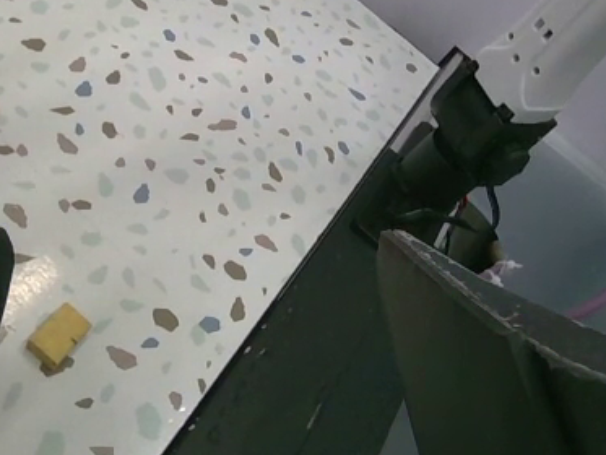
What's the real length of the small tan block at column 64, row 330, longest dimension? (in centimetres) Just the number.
3.3

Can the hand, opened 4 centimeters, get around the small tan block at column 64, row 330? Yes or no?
yes

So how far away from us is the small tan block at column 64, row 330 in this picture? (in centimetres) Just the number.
37.1

